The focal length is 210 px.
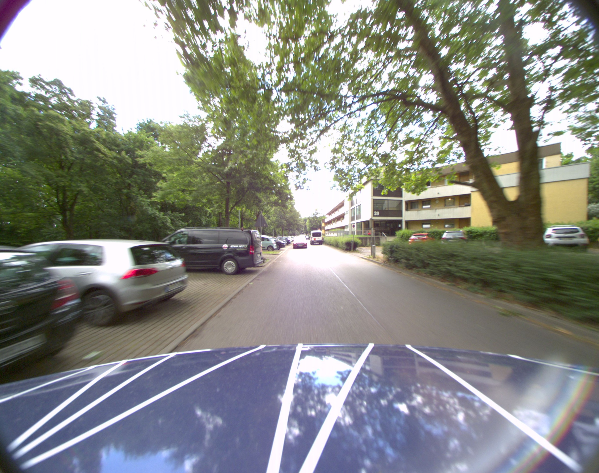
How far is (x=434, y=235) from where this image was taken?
22.2 meters

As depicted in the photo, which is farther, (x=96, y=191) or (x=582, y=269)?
(x=96, y=191)

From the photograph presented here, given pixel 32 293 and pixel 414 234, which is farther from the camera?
pixel 414 234

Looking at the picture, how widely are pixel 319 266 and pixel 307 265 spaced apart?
3.02ft

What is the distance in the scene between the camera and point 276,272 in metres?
9.92

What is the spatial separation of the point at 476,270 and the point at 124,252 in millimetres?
7370

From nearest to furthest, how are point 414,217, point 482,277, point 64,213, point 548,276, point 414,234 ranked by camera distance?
point 548,276 < point 482,277 < point 64,213 < point 414,234 < point 414,217

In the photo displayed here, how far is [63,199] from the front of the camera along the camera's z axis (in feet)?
60.1

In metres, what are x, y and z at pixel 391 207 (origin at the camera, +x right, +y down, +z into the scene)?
(13.68, -4.72, 31.60)

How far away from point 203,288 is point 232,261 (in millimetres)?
1971

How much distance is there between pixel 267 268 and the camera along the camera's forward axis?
11.0 m

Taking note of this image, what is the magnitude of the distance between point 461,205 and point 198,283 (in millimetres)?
30354

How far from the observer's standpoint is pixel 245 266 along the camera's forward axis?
831cm

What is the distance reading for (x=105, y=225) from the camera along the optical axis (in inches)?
598

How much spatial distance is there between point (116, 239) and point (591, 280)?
3479 centimetres

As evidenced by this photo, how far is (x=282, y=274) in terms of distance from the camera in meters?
9.33

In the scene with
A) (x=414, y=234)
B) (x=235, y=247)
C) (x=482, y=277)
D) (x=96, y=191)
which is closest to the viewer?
(x=482, y=277)

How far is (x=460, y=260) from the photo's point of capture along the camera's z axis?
5.40m

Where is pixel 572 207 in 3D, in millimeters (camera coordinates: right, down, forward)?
(23427, -2726, 18107)

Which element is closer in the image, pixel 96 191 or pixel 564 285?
pixel 564 285

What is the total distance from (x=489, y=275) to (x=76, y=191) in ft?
68.0

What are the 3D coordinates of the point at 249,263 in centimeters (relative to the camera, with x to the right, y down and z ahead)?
(-202, 99, 832)

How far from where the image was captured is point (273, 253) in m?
18.8
